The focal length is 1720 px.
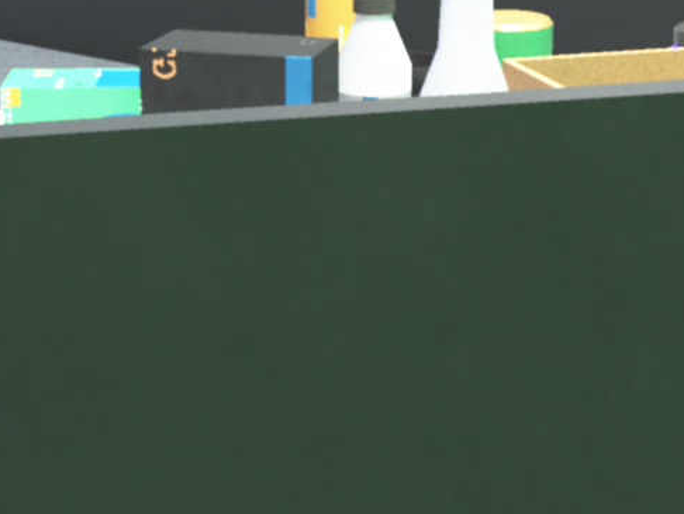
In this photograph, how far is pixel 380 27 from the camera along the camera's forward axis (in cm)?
120.4

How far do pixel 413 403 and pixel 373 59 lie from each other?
1.900 feet

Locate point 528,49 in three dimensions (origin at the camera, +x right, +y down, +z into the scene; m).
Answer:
(0.155, -0.172, 1.420)

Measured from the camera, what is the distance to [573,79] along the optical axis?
4.095 feet

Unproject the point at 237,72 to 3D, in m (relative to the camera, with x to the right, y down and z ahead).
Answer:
(-0.061, -0.107, 0.993)

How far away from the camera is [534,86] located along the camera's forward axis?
46.55 inches

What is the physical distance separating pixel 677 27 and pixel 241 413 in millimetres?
859

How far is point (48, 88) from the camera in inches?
49.37

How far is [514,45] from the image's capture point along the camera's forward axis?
1.416 m

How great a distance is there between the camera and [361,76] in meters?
1.203

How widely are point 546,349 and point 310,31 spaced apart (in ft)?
2.815

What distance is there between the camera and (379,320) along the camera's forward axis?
2.102 feet

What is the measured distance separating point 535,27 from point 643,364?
77.6cm

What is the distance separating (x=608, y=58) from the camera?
4.106ft

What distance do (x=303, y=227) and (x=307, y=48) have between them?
0.398m

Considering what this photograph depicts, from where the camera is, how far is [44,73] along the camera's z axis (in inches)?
51.00

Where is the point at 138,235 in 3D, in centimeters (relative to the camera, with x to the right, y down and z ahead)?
(-7.1, -0.7, 60.5)
